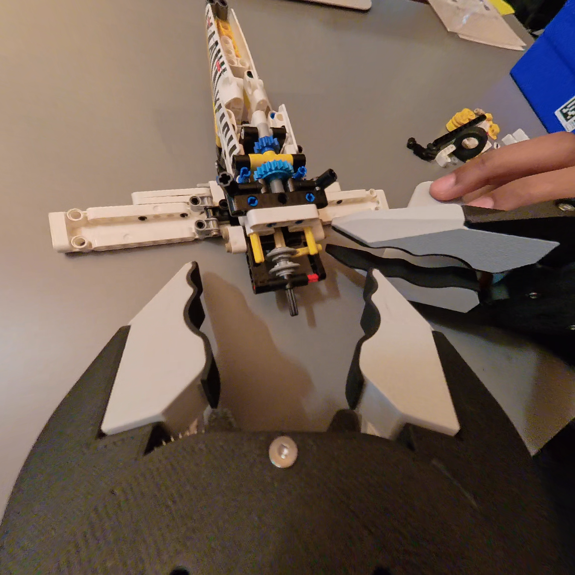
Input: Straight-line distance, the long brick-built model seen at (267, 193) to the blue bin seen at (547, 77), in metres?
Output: 0.532 metres
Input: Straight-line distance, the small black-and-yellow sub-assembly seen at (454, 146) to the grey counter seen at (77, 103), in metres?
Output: 0.353 metres
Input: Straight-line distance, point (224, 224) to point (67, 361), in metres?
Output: 0.114 metres
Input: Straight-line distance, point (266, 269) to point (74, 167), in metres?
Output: 0.145 metres
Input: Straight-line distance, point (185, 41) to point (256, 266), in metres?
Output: 0.246 metres
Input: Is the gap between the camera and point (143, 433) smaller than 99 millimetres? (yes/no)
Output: yes
